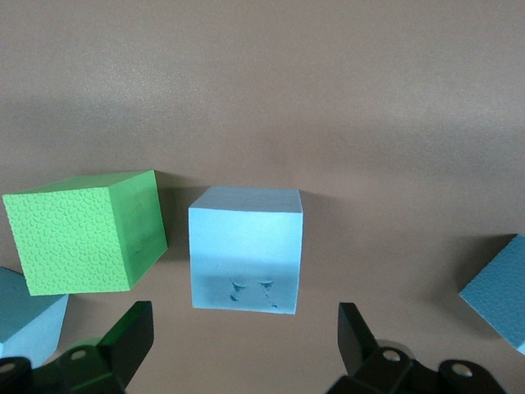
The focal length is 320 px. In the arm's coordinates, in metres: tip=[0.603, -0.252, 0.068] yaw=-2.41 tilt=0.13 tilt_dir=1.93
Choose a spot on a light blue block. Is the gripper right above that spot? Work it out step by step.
Light blue block: at (244, 258)
Going straight down, the gripper lands at: (247, 305)
Gap right in the image ~ -0.001 m
Gap up in the image ~ 0.029 m
Image right, in the arm's axes = (cos(yaw), sin(yaw)) = (cos(-2.41), sin(-2.41)) = (-0.744, -0.668)
Image up, in the arm's axes = (-sin(yaw), cos(yaw)) = (0.668, -0.744)
Move = gap right * image right + gap up * image up = -0.001 * (-0.744, -0.668) + 0.029 * (0.668, -0.744) = (0.020, -0.021) m
Goal = tip + move = (0.603, -0.252) + (0.020, -0.021) = (0.623, -0.273) m
Length of the move = sqrt(0.020**2 + (-0.021)**2) = 0.029 m
Lined up (within 0.02 m)? 0.029 >= 0.02, so no
